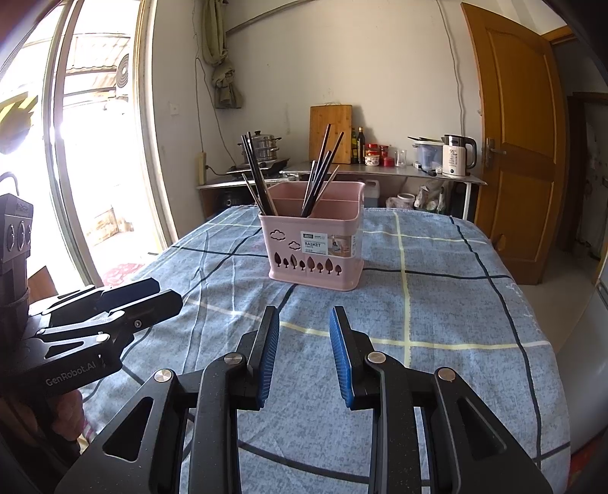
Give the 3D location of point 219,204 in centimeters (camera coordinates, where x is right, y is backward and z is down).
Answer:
(-61.6, -164.2, -38.0)

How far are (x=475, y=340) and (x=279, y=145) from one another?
179.1 cm

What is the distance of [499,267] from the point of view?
31.9cm

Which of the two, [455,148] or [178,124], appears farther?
[178,124]

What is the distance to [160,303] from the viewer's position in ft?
0.426

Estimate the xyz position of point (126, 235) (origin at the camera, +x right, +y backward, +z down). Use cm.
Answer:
(-272.8, -287.4, -30.8)

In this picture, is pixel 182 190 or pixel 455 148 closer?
pixel 455 148

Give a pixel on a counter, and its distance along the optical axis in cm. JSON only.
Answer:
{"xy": [380, 171], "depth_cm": 119.4}

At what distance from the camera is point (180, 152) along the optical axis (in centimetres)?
128.5

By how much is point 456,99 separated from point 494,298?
1.622 m

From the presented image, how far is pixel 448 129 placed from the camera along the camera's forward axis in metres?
1.221

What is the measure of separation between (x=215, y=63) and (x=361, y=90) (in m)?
1.154

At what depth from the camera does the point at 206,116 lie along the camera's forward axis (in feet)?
4.555

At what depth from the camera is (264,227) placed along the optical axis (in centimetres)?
34.3

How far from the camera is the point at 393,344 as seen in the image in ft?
0.770

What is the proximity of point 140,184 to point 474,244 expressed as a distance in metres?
1.737

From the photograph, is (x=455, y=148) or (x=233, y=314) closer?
(x=233, y=314)

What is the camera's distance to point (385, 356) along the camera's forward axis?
78 millimetres

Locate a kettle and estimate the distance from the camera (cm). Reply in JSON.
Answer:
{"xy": [456, 156], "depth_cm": 95.1}
